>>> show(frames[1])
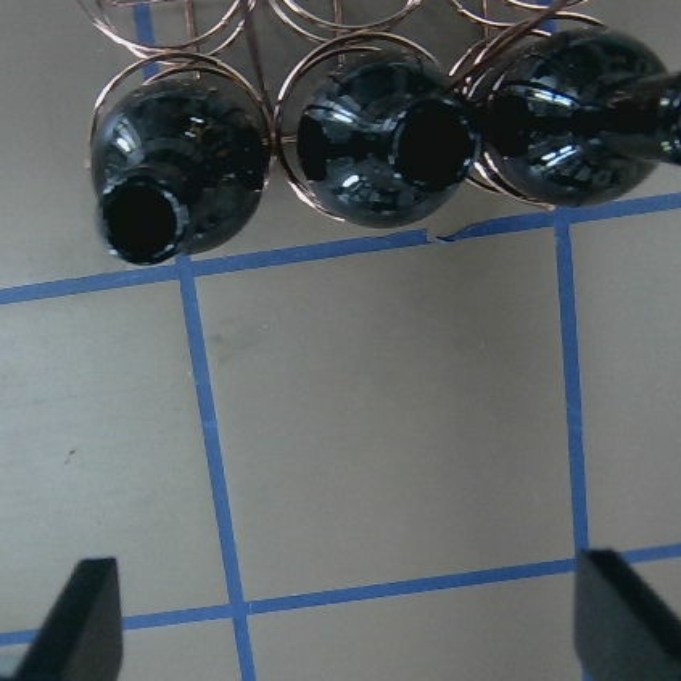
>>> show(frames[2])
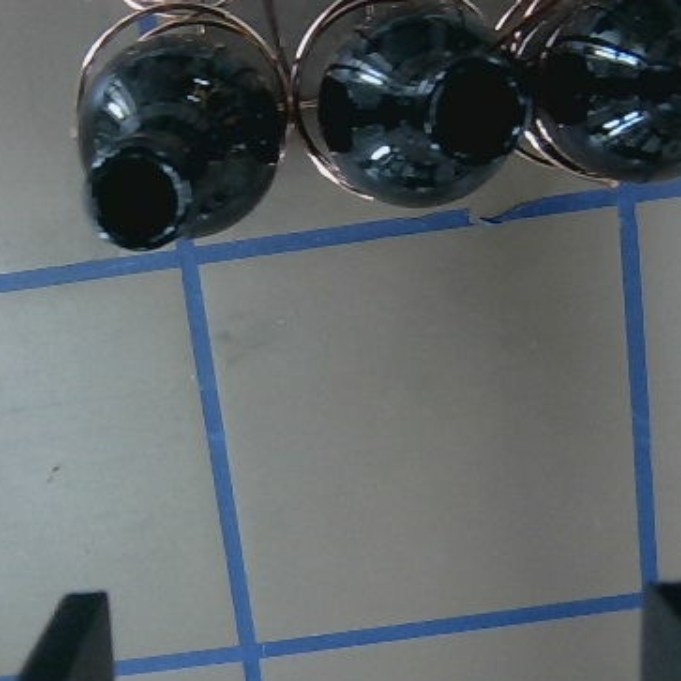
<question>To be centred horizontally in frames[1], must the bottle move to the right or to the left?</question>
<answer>right</answer>
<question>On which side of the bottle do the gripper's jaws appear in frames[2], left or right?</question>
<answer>right</answer>
